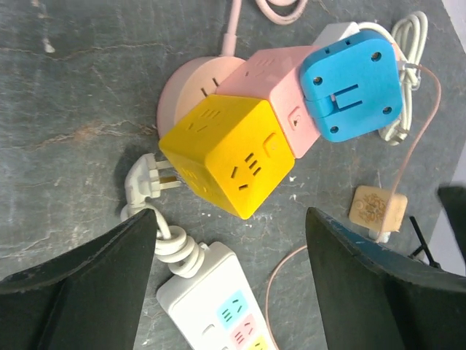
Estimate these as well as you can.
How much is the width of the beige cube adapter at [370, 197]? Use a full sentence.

Width-wise, the beige cube adapter at [370, 197] comes in at 0.074m.

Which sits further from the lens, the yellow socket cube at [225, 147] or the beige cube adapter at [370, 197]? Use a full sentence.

In this photo, of the beige cube adapter at [370, 197] and the yellow socket cube at [225, 147], the more distant one is the beige cube adapter.

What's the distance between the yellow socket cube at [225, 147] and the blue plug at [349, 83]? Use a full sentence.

From the yellow socket cube at [225, 147] to the blue plug at [349, 83] it is 0.090m.

